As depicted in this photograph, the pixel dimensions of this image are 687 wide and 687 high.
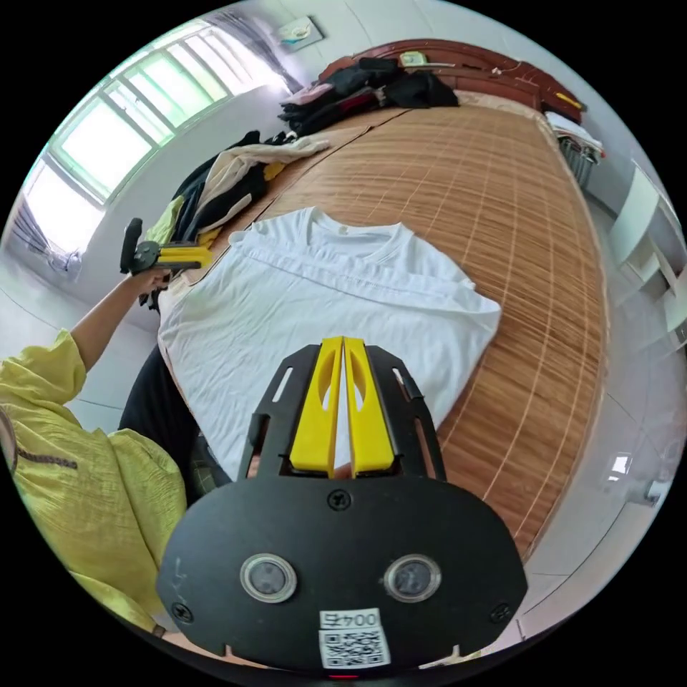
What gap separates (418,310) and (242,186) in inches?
26.38

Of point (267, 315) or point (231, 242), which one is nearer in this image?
point (267, 315)

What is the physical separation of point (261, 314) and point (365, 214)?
0.801ft

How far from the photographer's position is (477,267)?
0.690 ft

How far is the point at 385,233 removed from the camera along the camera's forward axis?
0.873 feet

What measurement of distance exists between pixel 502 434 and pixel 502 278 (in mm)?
183

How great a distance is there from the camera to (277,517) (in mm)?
39

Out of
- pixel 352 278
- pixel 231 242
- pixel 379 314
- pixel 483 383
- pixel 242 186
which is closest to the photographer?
pixel 483 383

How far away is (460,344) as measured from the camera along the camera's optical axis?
0.18 metres

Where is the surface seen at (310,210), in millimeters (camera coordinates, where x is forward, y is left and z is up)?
(334, 69, 272)

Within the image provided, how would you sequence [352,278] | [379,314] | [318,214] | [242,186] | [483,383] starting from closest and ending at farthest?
[483,383] → [379,314] → [352,278] → [318,214] → [242,186]

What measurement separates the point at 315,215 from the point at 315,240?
0.07 meters

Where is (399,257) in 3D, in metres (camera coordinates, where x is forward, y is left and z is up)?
(0.245, -0.073, 0.122)

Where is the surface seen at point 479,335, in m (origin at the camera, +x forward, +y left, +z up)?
(0.179, -0.139, 0.014)

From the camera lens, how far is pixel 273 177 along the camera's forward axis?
51.6 cm

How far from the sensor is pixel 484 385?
0.559ft

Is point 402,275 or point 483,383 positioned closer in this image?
point 483,383

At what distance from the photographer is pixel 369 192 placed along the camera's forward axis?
322 millimetres

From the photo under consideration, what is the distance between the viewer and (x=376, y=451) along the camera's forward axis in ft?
0.20

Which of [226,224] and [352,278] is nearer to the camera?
[352,278]

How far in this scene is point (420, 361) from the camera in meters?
0.19

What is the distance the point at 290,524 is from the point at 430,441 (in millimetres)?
54

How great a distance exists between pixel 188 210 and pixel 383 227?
0.65 m
